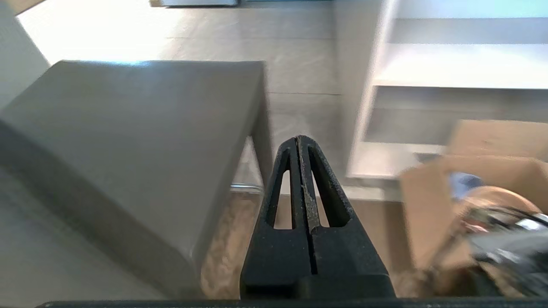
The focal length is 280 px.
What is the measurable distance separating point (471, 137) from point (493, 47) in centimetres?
25.0

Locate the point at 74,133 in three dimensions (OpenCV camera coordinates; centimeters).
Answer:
(-27.2, -2.8, 37.7)

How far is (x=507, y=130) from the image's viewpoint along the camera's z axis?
678 millimetres

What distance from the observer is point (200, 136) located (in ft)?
1.207

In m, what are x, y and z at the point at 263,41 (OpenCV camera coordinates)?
(-0.072, -0.730, 1.819)

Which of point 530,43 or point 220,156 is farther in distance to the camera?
point 530,43

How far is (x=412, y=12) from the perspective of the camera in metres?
0.848

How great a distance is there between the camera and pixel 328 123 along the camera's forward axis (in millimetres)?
1246

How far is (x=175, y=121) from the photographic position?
1.267ft

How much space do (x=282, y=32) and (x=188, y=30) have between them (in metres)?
0.685

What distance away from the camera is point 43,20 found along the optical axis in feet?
7.348

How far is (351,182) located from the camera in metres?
1.006

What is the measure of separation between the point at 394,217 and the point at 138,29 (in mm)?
2137

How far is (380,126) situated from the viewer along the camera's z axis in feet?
3.495

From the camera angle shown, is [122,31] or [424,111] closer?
[424,111]

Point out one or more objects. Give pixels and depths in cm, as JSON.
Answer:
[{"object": "grey stool", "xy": [140, 141], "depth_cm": 36.0}]

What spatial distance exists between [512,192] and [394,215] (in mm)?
322

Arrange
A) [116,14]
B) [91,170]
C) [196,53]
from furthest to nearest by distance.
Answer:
1. [116,14]
2. [196,53]
3. [91,170]
